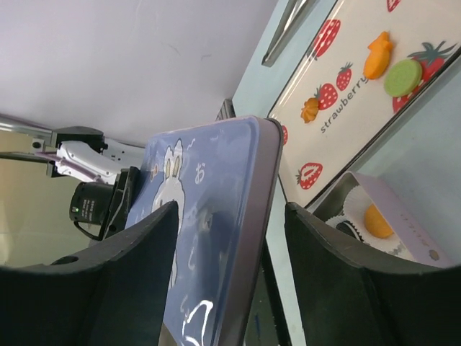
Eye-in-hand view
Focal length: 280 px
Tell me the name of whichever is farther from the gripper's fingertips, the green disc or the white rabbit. green disc
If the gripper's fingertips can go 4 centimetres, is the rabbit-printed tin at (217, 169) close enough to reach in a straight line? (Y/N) Y
